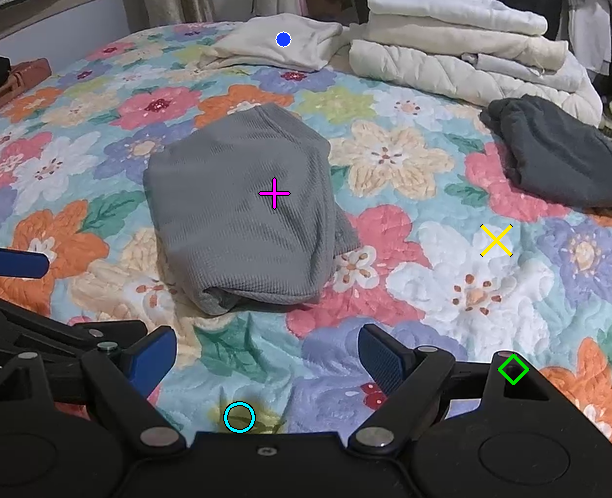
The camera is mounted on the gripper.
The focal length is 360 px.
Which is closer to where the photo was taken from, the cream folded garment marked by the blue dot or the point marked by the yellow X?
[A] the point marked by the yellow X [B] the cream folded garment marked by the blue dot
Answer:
[A] the point marked by the yellow X
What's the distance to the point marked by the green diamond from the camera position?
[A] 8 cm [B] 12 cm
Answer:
[A] 8 cm
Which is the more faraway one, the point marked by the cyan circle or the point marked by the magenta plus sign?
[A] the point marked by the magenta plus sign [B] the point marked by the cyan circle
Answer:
[A] the point marked by the magenta plus sign
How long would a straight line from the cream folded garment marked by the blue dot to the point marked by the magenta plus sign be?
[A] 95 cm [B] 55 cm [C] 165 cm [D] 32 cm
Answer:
[B] 55 cm
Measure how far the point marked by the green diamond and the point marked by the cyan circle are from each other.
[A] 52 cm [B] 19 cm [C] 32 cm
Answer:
[B] 19 cm
